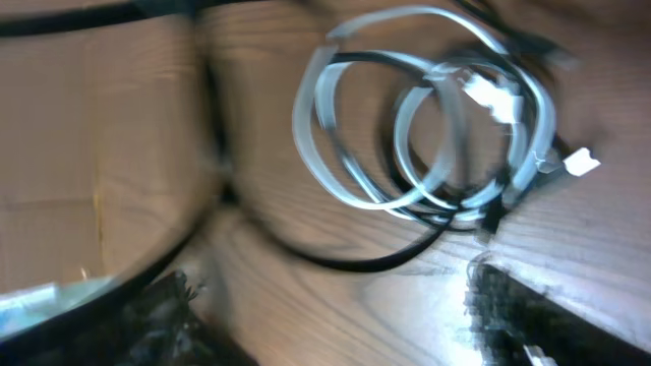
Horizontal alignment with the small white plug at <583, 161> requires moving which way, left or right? For the small white plug at <583, 161>, it's right.
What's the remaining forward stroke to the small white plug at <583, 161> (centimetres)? Something like 9.9 centimetres.
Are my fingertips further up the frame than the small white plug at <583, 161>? No.
